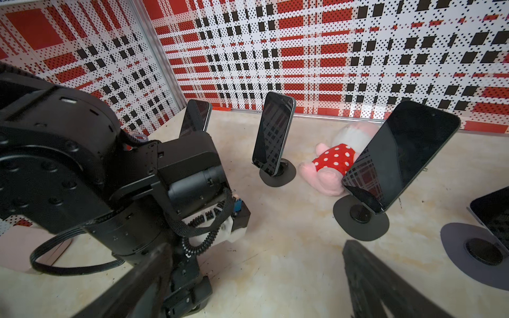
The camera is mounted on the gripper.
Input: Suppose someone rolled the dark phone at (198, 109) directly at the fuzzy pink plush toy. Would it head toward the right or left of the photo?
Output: right
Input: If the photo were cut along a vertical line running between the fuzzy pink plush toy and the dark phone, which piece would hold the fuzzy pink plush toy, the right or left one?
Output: right
